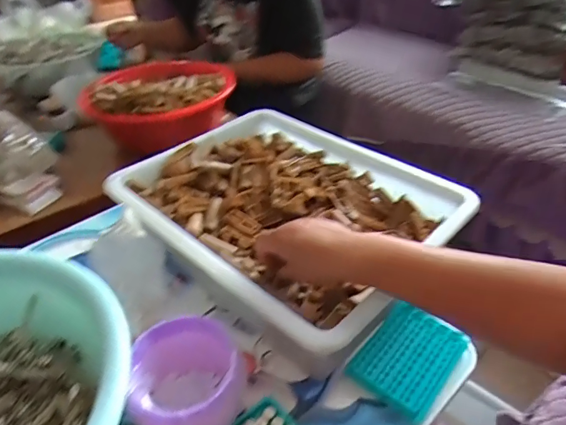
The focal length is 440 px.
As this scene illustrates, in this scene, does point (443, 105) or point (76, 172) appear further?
point (443, 105)

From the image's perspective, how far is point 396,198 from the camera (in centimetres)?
63.5

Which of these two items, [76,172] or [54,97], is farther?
[54,97]

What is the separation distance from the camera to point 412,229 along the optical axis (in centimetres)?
55.9

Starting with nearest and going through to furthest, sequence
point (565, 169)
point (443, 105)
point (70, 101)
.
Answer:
point (565, 169), point (70, 101), point (443, 105)

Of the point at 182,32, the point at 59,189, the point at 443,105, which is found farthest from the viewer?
the point at 182,32

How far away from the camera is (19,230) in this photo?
0.779 m

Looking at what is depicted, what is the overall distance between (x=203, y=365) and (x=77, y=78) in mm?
845

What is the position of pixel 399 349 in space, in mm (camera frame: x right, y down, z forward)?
(138, 162, 518)

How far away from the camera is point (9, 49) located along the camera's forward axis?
45.53 inches

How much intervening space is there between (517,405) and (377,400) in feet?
1.872

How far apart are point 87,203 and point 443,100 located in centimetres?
91.1

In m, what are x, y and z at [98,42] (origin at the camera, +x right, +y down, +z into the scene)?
(-0.538, -0.496, 1.270)

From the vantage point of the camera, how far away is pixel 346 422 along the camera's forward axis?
1.505 ft

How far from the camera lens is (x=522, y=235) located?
1.086 meters

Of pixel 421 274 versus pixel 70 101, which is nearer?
pixel 421 274

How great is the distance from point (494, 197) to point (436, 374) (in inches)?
25.42

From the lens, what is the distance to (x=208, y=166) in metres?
0.643

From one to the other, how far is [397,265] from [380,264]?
15 mm

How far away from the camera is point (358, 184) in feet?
2.102

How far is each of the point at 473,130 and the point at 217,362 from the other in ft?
2.876

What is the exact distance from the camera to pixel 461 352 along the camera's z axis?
1.667 feet

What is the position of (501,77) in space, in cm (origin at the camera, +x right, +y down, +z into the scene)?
(60.5, -37.3, 120.8)
